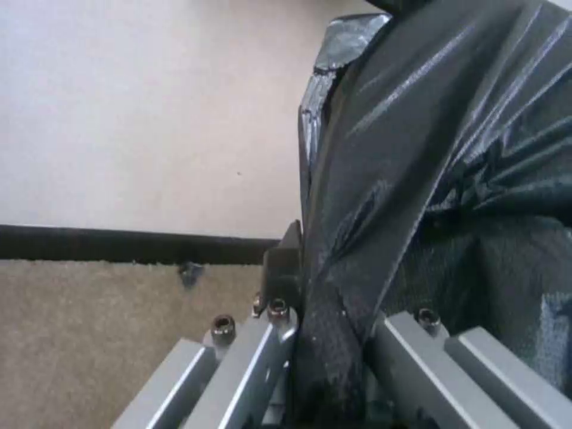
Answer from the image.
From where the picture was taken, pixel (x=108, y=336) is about 0.444 m away.
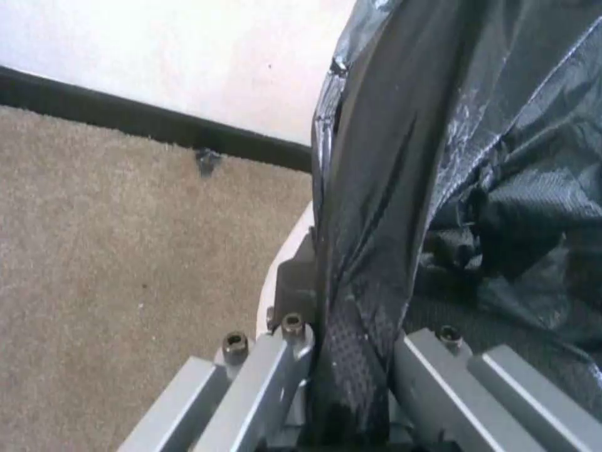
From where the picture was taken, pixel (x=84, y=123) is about 0.484 m away.
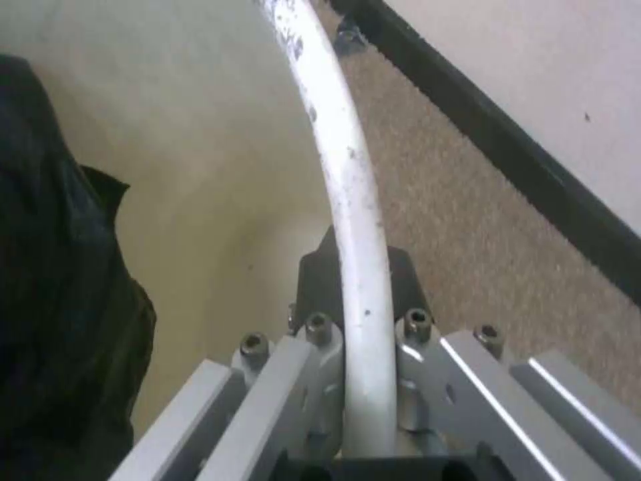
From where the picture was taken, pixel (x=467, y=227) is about 0.379 m away.
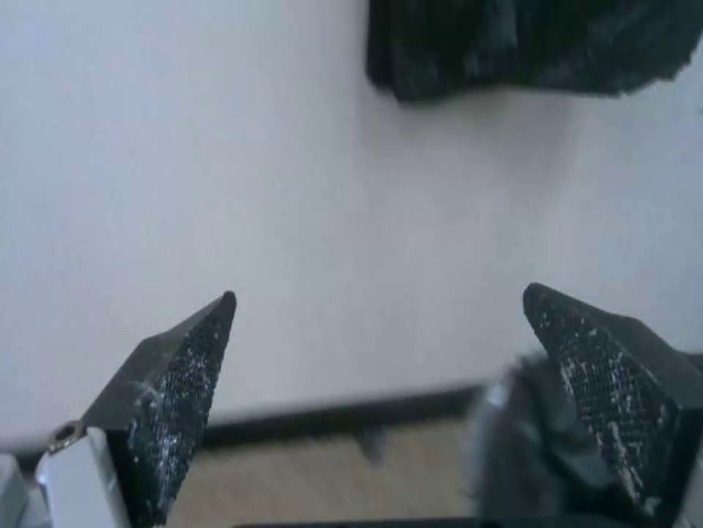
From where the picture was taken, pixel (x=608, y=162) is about 0.464 m away.
